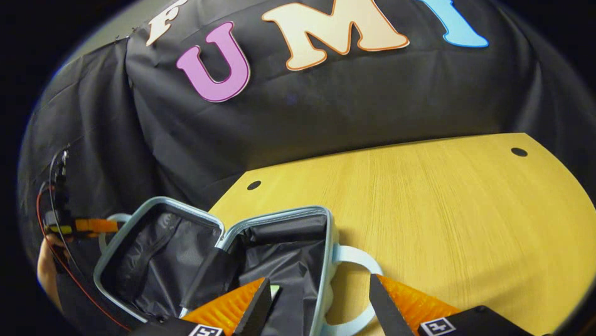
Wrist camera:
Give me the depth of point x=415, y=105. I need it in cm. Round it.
53
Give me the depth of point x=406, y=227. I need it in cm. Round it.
31
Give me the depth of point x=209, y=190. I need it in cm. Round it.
91
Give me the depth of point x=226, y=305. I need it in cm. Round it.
9
